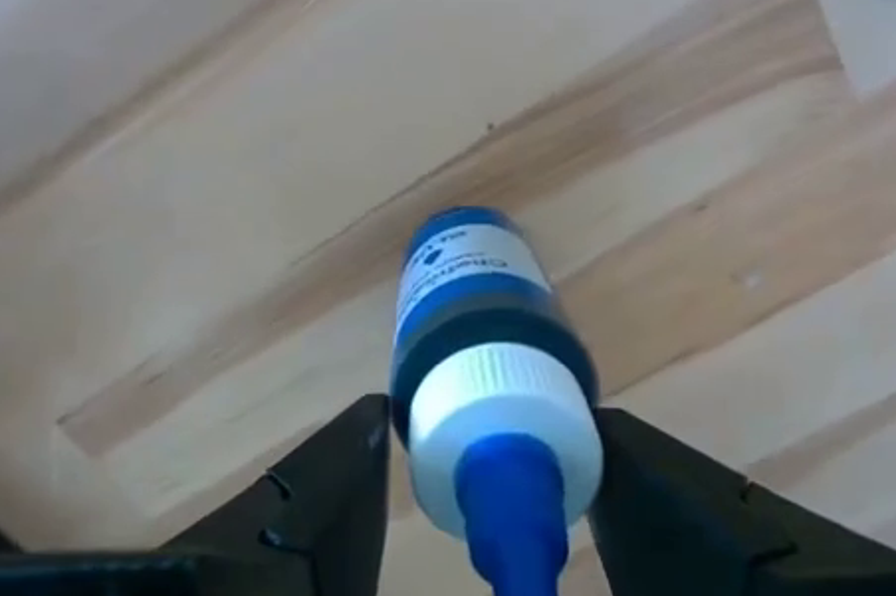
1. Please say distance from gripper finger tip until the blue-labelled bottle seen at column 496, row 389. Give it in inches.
About 1.1 inches from the blue-labelled bottle seen at column 496, row 389.
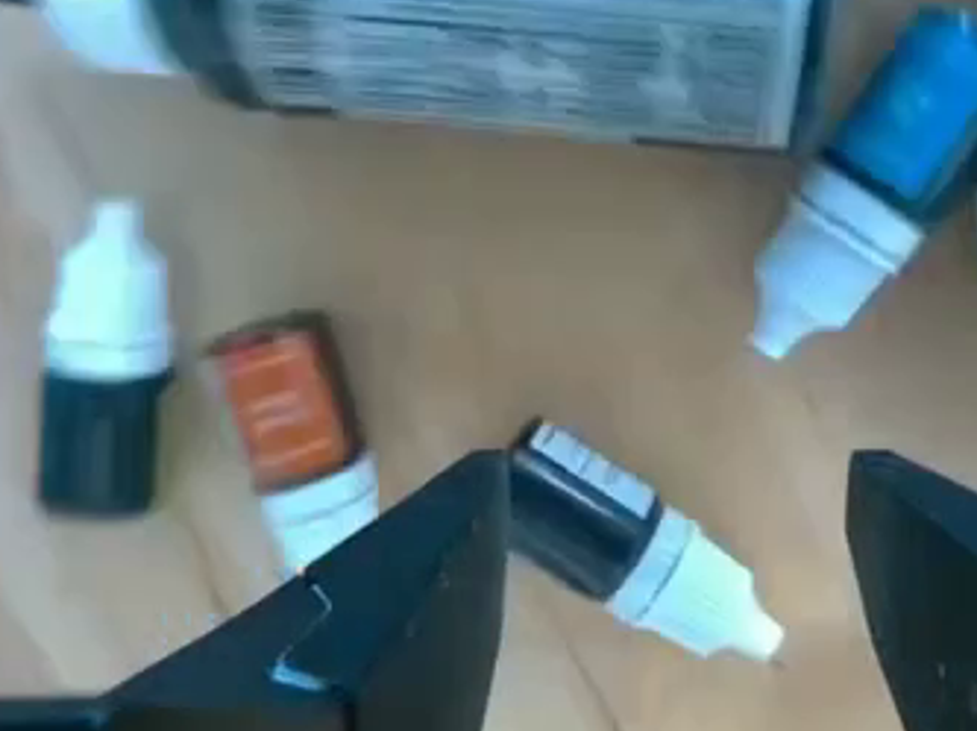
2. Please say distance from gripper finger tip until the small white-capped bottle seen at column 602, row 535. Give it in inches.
About 1.3 inches from the small white-capped bottle seen at column 602, row 535.
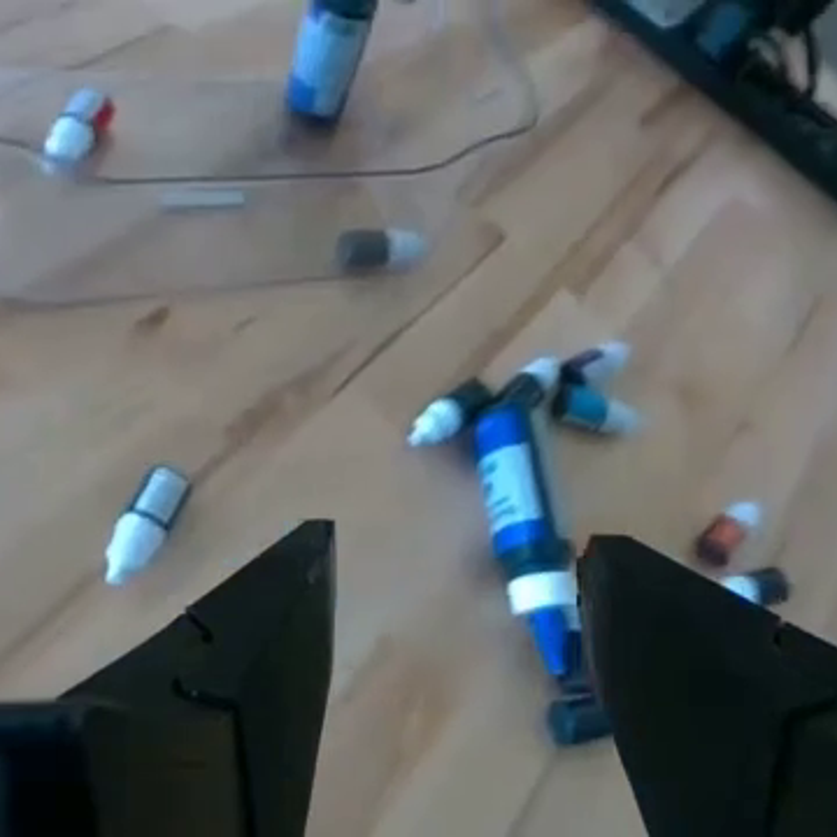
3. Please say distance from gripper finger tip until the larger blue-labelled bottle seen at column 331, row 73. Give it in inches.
About 14.4 inches from the larger blue-labelled bottle seen at column 331, row 73.
